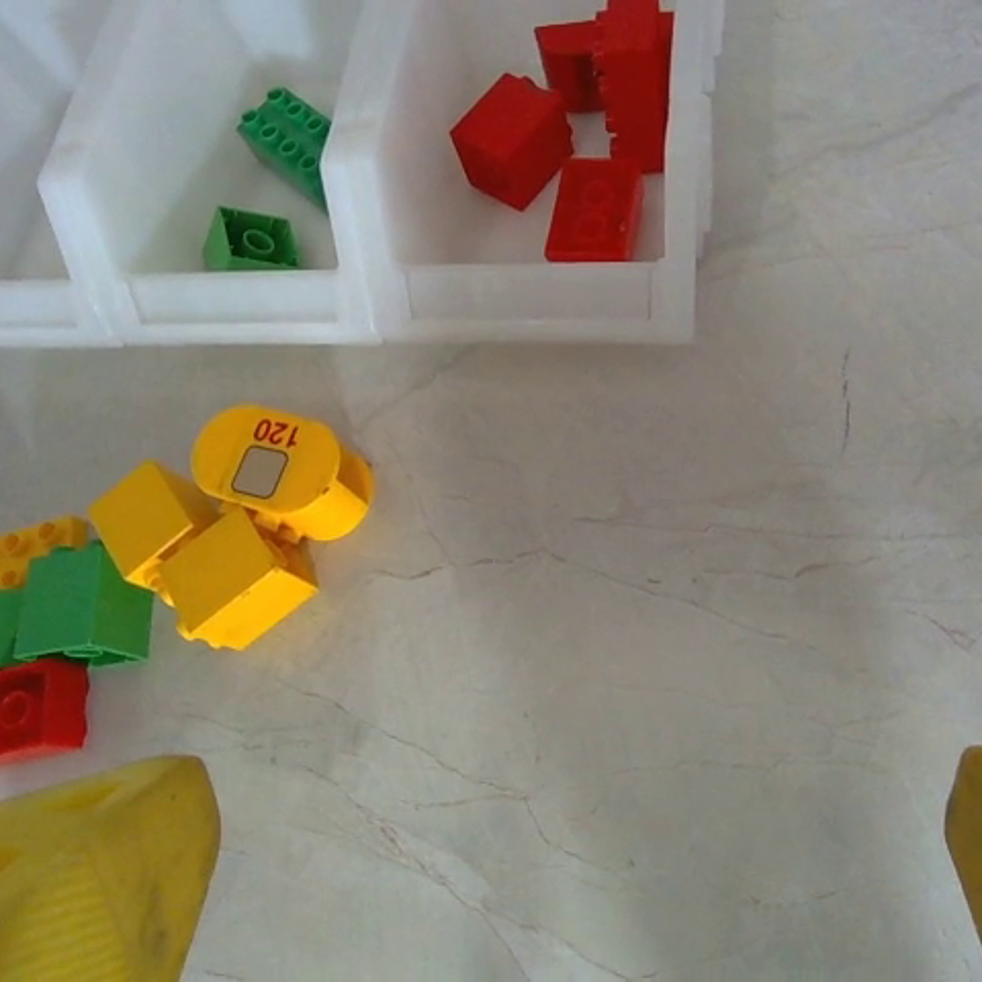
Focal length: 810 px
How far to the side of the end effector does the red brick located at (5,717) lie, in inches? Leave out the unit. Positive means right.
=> -8.2
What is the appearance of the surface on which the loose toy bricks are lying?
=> Pale, marble-like with thin veins
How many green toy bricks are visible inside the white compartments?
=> Two
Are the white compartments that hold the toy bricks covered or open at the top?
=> Open at the top
